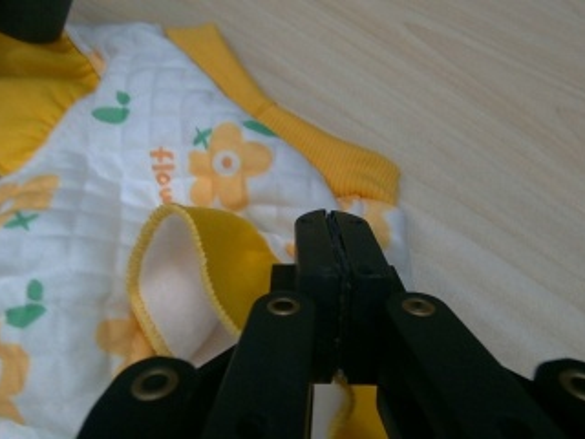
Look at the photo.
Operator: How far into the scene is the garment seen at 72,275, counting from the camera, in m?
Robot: ~0.107 metres.
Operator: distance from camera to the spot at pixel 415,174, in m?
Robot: ~0.149 metres.
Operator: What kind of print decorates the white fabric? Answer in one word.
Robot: Floral
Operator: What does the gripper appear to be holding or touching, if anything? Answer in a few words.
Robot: Apparently the garment's yellow fabric
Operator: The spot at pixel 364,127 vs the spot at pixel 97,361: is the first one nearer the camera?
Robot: No.
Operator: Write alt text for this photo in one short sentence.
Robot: A black gripper is over a white and yellow flower-print garment lying on a light wood-grain surface.
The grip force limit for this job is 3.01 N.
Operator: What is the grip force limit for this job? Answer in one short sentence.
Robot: The grip force limit is 3.01 N.
